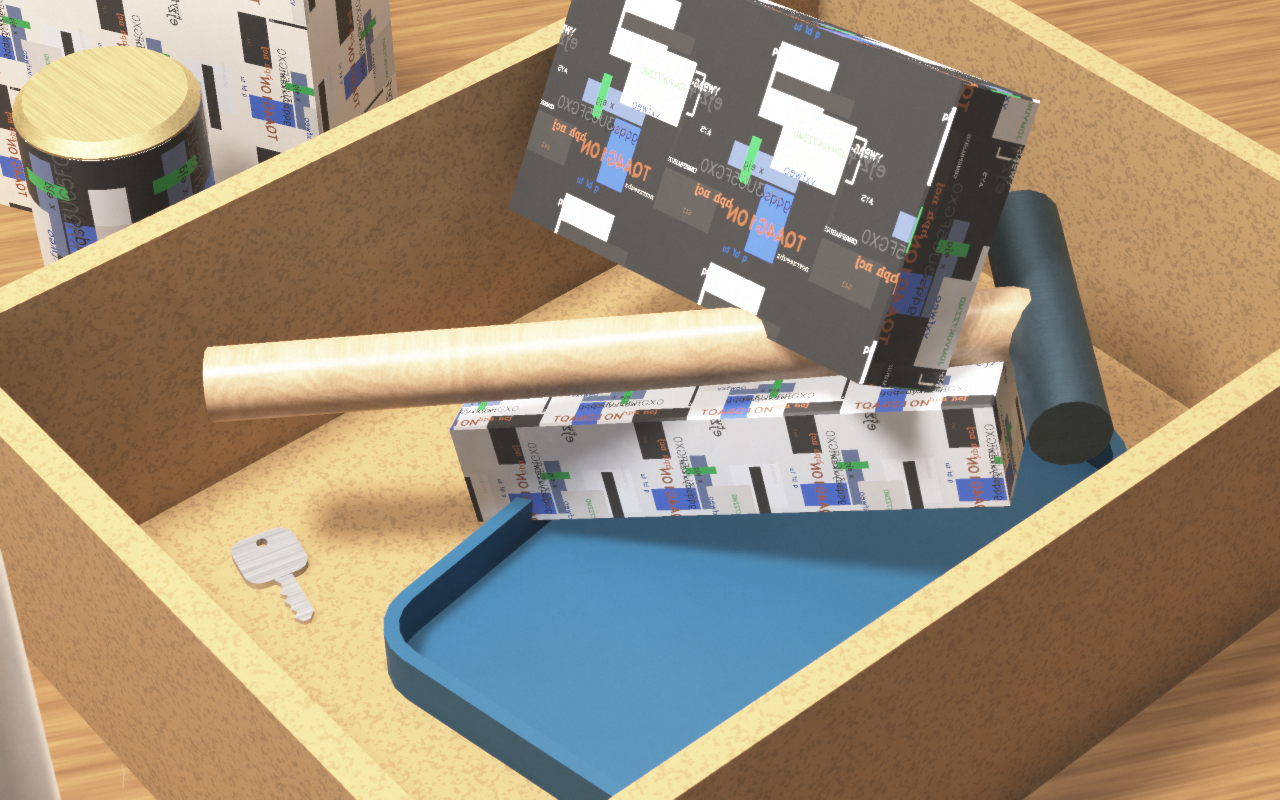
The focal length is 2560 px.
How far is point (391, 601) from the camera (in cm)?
88.1
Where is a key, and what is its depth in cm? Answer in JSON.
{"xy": [275, 567], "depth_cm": 89.0}
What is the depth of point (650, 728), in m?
0.834
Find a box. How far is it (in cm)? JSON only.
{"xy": [778, 174], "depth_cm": 83.2}
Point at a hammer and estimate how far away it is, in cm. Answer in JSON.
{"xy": [689, 353], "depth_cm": 83.1}
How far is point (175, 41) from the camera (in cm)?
95.4
